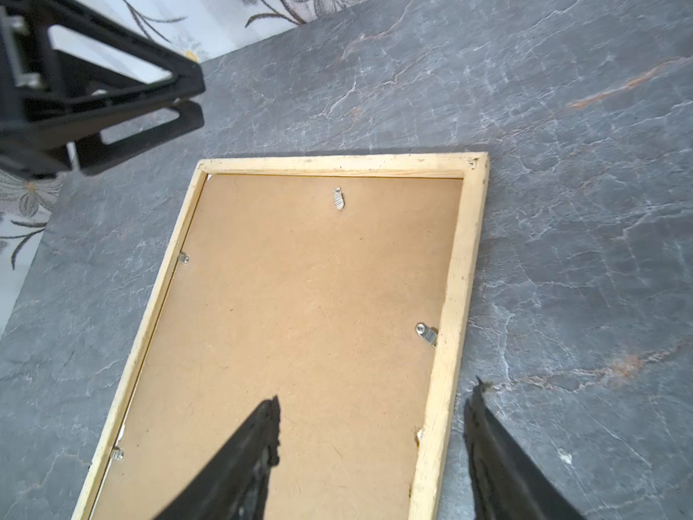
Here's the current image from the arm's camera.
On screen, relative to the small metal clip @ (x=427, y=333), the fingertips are lower.
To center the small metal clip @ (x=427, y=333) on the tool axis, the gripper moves 4.3 cm right and 5.1 cm down.
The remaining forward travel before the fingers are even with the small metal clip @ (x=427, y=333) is 9.5 cm.
